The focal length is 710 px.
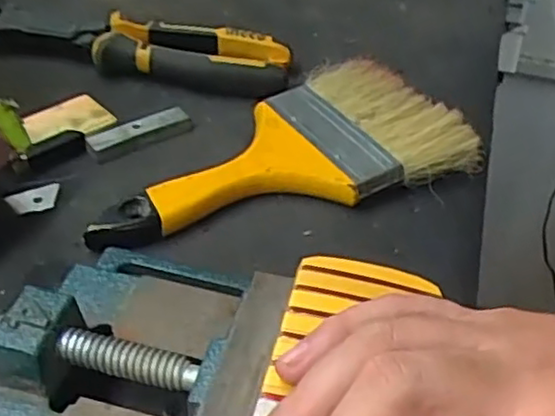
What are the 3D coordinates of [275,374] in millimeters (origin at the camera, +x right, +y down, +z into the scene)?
(-1, 55, 233)

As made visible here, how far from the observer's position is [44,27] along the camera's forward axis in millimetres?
486

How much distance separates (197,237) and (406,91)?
0.172 metres

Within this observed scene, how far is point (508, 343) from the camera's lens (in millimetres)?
217

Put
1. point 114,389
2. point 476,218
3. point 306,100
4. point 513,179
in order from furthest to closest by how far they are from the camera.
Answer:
point 513,179, point 306,100, point 476,218, point 114,389

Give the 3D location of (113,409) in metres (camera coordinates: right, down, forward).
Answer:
(-0.062, 0.076, 0.265)

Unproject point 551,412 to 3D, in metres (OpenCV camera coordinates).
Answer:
(0.076, 0.057, 0.191)

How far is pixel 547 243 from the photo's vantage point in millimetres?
1156

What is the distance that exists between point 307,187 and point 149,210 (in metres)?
0.089

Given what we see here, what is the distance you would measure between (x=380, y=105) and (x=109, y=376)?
0.826 feet

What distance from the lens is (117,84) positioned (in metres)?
0.476

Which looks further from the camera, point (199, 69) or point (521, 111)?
point (521, 111)

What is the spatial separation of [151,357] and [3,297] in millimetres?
112

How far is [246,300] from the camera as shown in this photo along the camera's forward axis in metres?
0.282

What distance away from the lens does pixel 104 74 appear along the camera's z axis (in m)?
0.471

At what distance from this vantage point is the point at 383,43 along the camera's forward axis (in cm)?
55.6

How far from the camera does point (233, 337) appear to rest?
26.8 cm

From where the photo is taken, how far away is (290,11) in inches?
21.79

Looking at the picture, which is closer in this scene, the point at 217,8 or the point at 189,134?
the point at 189,134

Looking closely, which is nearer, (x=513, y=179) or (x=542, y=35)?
(x=542, y=35)

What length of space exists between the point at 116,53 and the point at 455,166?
228 millimetres

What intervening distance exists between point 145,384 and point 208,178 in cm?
14.8

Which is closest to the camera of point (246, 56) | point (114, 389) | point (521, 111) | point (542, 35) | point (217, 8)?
point (114, 389)
